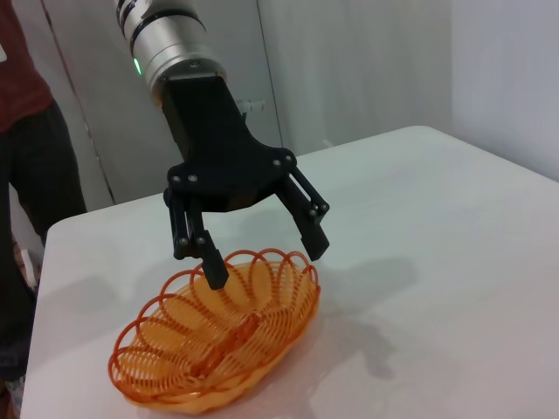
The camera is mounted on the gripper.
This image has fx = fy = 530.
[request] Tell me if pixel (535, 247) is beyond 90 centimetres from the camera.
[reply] no
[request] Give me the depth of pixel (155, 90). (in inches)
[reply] Roughly 15.6 inches.
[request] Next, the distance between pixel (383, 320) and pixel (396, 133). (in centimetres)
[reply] About 48.6 centimetres, straight-line.
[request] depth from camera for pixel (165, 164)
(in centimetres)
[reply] Looks like 215.3 centimetres.
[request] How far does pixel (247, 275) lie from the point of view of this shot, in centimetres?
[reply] That's 47.9 centimetres.
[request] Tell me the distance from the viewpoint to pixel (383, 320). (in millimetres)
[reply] It's 478 millimetres away.
